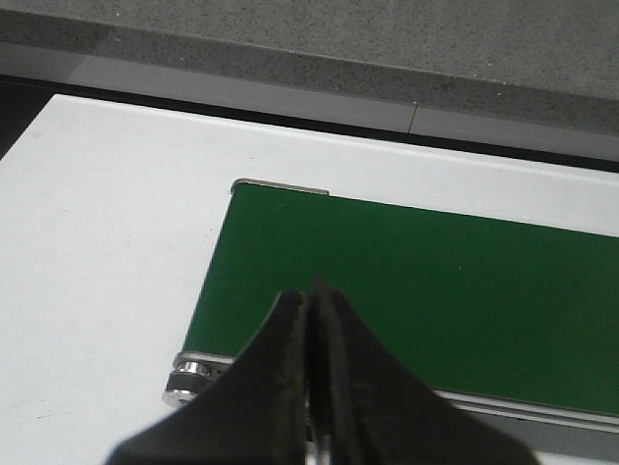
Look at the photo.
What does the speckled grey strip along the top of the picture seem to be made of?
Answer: Stone or a stone-like material
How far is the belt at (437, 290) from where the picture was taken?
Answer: Approx. 345 mm
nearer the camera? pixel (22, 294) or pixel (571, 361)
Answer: Pixel (571, 361)
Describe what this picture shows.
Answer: A dark gripper reaches in from the bottom over a flat green surface with metal edges, which sits on a white surface with a speckled grey strip behind it.
